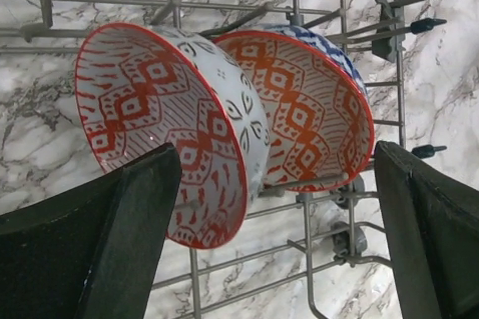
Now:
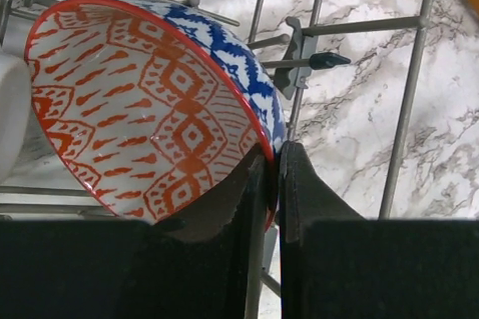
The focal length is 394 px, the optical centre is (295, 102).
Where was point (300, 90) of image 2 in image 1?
[399, 53]
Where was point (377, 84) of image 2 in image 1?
[436, 31]
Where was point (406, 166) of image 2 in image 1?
[476, 96]
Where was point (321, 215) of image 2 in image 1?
on the gripper
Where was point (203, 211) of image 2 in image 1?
on the gripper
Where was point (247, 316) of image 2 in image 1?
on the gripper
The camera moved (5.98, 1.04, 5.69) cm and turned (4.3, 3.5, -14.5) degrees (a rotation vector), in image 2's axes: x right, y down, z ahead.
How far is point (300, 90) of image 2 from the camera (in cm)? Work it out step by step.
Same point in image 1: (399, 53)
Lens distortion: small
Corrected for the turn = (399, 53) rotated by (-4.3, -3.5, 14.5) degrees = (379, 107)
Shift in x = 379 - 300 = 79 px
Pixels from centre = 379 - 295 = 84 px
Depth = (focal length · move right - pixels from centre · move ahead) / shift = (394 · 5.98 - 84 · 5.69) / 79 = (2356.12 - 477.96) / 79 = 1878.16 / 79 = 23.8 cm
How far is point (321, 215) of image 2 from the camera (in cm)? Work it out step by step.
Same point in image 1: it moves with the camera, so can't triangulate
Estimated depth ≈ 8.0 cm
